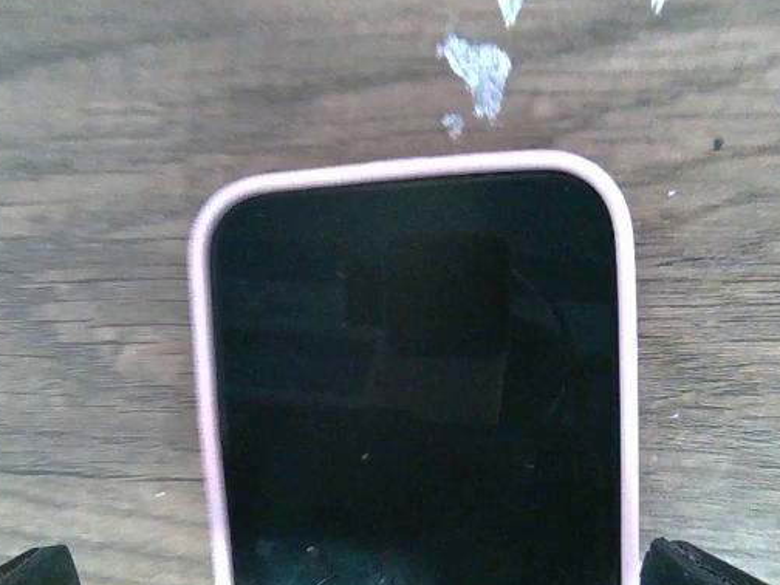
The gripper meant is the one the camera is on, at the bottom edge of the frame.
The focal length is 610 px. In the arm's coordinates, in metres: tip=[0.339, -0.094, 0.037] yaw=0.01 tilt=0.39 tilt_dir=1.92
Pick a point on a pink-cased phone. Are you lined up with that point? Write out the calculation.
Pink-cased phone: at (418, 449)
Where the gripper would land: (370, 542)
Gap right in the picture ≈ 0.009 m
Gap up in the picture ≈ 0.018 m
Picture right, in the arm's axes = (cos(yaw), sin(yaw)) = (cos(0.01), sin(0.01)) = (1.000, 0.010)
Picture up, in the arm's axes = (-sin(yaw), cos(yaw)) = (-0.010, 1.000)
Move = gap right × picture right + gap up × picture up = 0.009 × (1.000, 0.010) + 0.018 × (-0.010, 1.000) = (0.009, 0.018) m
New position = tip + move = (0.339, -0.094) + (0.009, 0.018) = (0.348, -0.076) m
Distance to move = √(0.009² + 0.018²) = 0.02012 m
Lined up (within 0.02 m)? 0.02012 ≥ 0.02, so no
